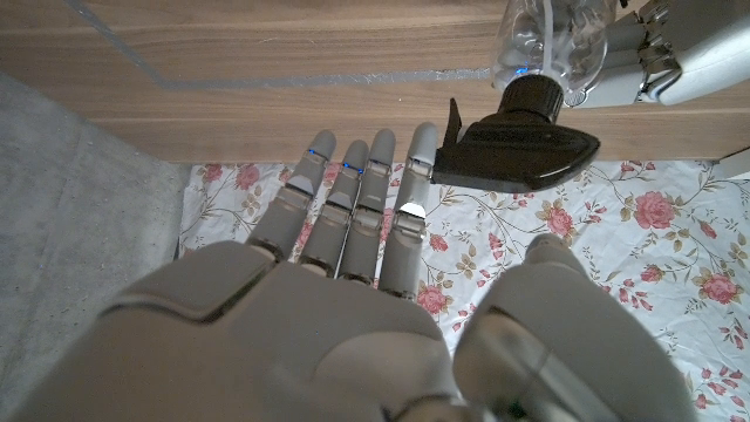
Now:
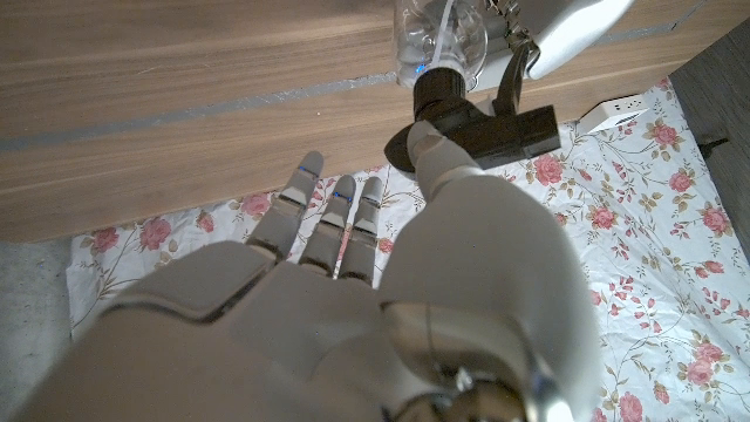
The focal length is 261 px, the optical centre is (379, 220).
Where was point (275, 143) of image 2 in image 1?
[356, 120]
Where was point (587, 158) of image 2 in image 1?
[718, 210]
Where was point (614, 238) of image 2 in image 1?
[729, 317]
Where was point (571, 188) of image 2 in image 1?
[680, 240]
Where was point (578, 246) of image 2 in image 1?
[670, 311]
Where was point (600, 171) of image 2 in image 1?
[733, 230]
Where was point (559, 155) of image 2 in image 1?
[676, 197]
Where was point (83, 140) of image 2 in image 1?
[213, 90]
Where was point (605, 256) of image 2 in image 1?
[707, 334]
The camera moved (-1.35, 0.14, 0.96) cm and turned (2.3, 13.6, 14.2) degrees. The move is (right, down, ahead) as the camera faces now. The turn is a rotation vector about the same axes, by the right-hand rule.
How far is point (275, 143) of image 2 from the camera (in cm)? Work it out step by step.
In image 1: (356, 120)
Lens distortion: small, but non-square pixels can throw off triangulation
Depth: about 44.2 cm
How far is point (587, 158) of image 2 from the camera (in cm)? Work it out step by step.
In image 1: (718, 210)
Lens distortion: small
With the camera's turn undone = (718, 210) rotated by (-2.3, -13.6, -14.2) degrees = (580, 163)
Parallax in x = 580 - 587 = -7 px, too small to triangulate
Depth: about 73.1 cm
